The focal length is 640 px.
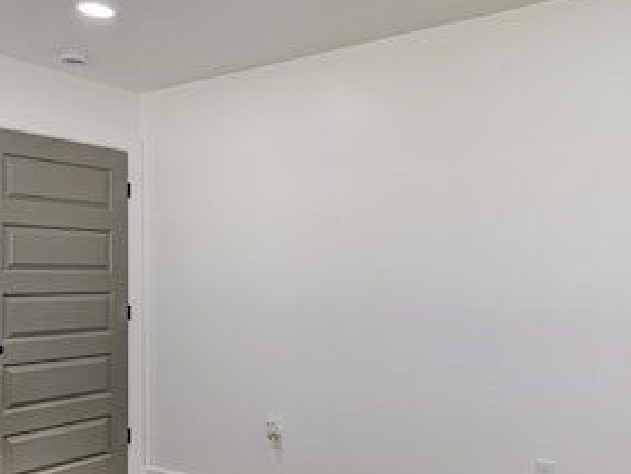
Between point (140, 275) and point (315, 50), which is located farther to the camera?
point (140, 275)

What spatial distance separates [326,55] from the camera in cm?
342

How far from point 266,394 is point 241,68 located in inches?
72.2

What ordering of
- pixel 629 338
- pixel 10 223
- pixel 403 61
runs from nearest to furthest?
pixel 629 338, pixel 403 61, pixel 10 223

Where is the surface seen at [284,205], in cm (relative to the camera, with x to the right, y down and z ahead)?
(-14, -17, 360)

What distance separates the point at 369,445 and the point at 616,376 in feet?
4.31

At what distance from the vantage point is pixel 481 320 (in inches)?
111

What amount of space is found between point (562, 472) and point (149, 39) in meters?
2.78

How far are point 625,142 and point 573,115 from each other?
0.82ft

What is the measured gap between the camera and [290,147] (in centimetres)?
358

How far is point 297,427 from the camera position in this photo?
11.5 feet

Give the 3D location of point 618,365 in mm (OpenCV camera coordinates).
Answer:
(1216, 514, 2411)

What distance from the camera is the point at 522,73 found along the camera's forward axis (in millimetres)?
2695

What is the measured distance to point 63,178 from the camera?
397 centimetres

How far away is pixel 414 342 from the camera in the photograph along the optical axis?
10.0 feet

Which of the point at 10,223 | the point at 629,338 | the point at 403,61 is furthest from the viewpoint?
the point at 10,223

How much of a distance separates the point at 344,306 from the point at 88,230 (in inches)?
66.3

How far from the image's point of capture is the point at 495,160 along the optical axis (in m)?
2.78

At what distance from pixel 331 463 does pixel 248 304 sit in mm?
990

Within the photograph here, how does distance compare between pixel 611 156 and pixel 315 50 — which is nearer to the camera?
pixel 611 156

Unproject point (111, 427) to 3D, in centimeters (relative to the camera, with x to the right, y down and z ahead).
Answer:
(-119, 115, 419)

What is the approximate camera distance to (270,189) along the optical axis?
3.66m

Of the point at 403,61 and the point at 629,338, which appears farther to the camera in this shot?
the point at 403,61
